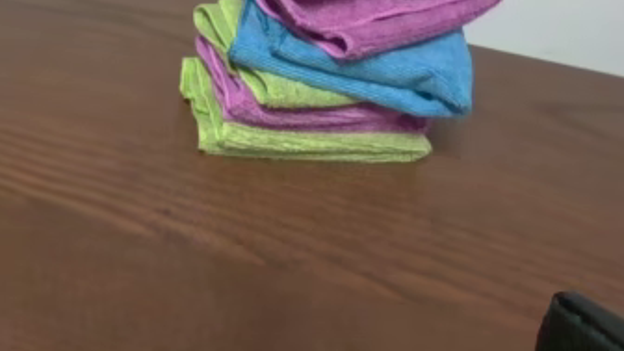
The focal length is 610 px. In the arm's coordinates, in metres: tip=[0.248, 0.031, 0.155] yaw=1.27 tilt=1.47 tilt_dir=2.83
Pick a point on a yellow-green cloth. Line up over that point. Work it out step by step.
Yellow-green cloth: at (299, 143)
Where the gripper would land: below the image
Offset right in the image ≈ 0.048 m
Offset up in the image ≈ 0.260 m
Image right, in the arm's axes = (cos(yaw), sin(yaw)) = (cos(1.27), sin(1.27)) = (0.296, 0.955)
Image up, in the arm's axes = (-sin(yaw), cos(yaw)) = (-0.955, 0.296)
Move = offset right × image right + offset up × image up = 0.048 × (0.296, 0.955) + 0.260 × (-0.955, 0.296) = (-0.234, 0.123) m
Goal = tip + move = (0.248, 0.031) + (-0.234, 0.123) = (0.014, 0.154) m
Distance to move = √((-0.234)² + 0.123²) = 0.264 m
Lined up before the move (within 0.02 m)? 0.264 ≥ 0.02, so no
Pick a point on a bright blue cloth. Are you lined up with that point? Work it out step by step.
Bright blue cloth: at (355, 69)
Where the gripper would land: below the image
Offset right in the image ≈ 0.073 m
Offset up in the image ≈ 0.262 m
Image right, in the arm's axes = (cos(yaw), sin(yaw)) = (cos(1.27), sin(1.27)) = (0.296, 0.955)
Image up, in the arm's axes = (-sin(yaw), cos(yaw)) = (-0.955, 0.296)
Move = offset right × image right + offset up × image up = 0.073 × (0.296, 0.955) + 0.262 × (-0.955, 0.296) = (-0.229, 0.147) m
Goal = tip + move = (0.248, 0.031) + (-0.229, 0.147) = (0.019, 0.178) m
Distance to move = √((-0.229)² + 0.147²) = 0.272 m
Lined up (within 0.02 m)? 0.272 ≥ 0.02, so no
